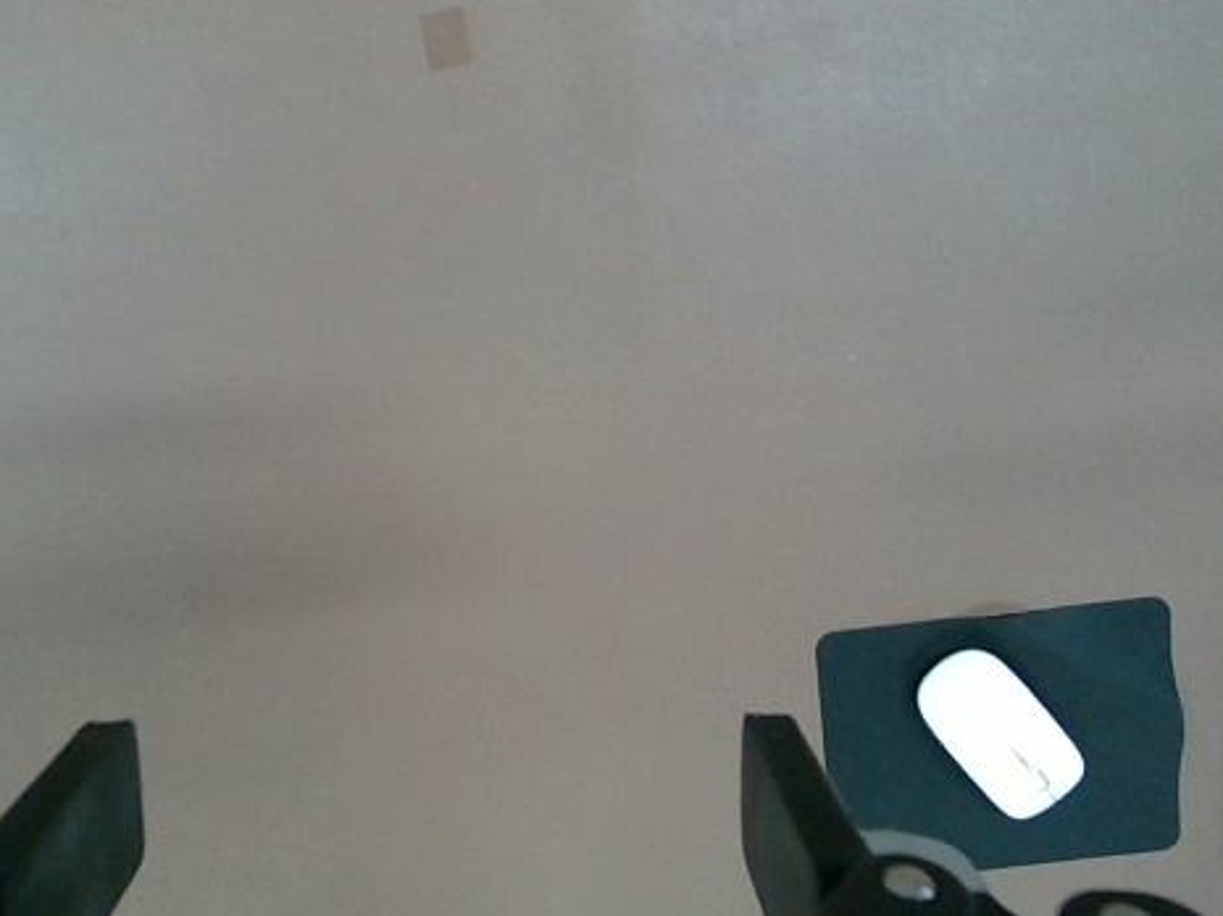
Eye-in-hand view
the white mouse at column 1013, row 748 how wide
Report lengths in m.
0.057 m

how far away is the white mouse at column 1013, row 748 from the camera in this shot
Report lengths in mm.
578 mm

